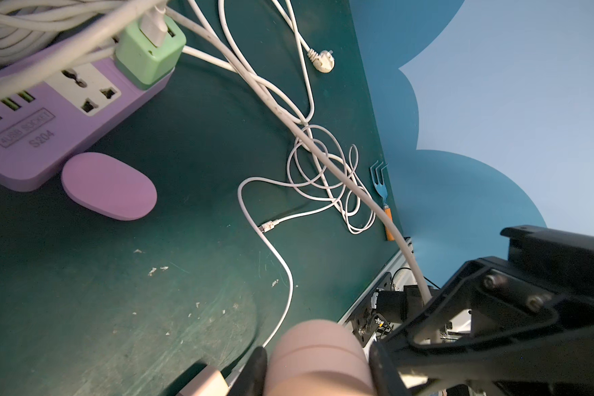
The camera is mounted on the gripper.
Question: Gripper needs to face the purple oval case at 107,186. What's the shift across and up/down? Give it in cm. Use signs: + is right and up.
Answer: -16.1, 3.1

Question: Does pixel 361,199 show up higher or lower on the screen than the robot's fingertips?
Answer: higher

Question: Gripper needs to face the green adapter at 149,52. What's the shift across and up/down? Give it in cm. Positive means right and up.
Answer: -12.1, 11.6

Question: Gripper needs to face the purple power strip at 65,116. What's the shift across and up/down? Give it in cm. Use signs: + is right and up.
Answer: -17.4, 7.8

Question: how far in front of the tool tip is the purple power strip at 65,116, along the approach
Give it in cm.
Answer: 11.1

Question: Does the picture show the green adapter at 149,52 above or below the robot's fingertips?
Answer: above

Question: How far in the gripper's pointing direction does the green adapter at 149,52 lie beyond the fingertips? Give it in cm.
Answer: 14.0

